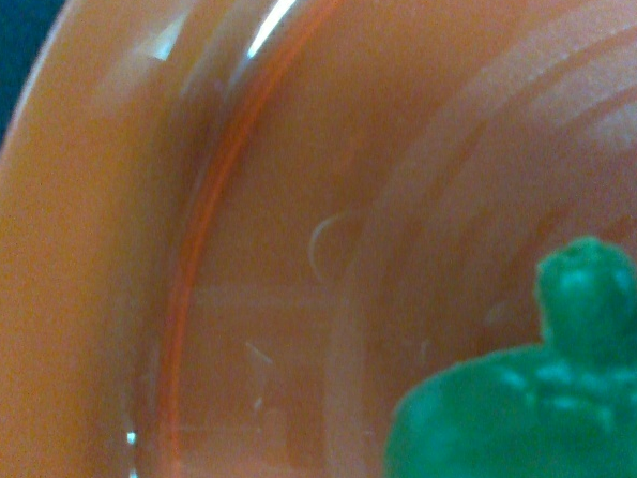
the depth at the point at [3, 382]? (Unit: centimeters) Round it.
7

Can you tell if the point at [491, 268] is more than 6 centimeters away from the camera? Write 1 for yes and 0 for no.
1

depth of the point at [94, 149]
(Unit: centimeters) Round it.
7

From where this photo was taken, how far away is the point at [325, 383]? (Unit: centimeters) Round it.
8

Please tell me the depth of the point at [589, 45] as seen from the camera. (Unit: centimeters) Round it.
8

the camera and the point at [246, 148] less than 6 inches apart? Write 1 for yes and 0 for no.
1

